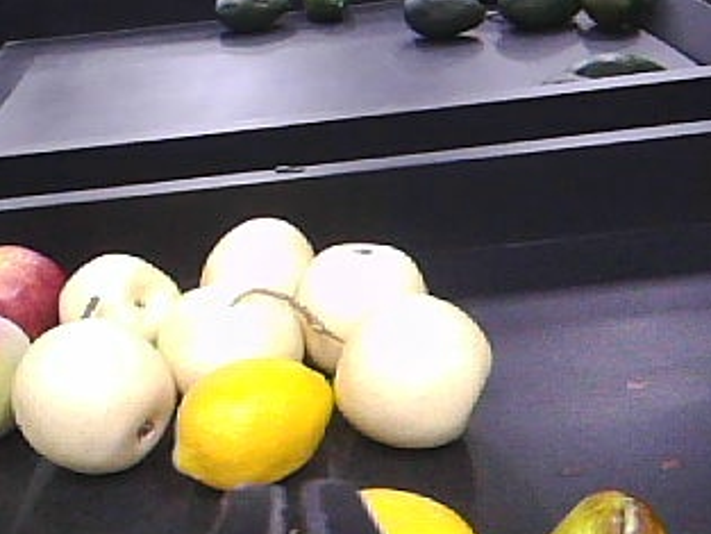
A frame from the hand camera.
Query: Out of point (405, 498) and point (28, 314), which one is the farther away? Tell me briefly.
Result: I'd go with point (28, 314).
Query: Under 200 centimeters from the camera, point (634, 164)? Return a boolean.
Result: true
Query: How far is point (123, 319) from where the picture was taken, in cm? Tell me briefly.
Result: 65.7 centimeters from the camera.
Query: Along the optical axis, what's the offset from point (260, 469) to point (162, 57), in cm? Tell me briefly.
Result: It's 84.8 centimeters farther away.
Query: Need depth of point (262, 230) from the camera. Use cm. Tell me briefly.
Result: The depth is 71.9 centimeters.
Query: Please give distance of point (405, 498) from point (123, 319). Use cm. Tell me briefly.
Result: They're about 24.7 centimeters apart.
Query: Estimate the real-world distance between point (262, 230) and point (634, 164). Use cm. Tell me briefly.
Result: Best guess: 28.2 centimeters.
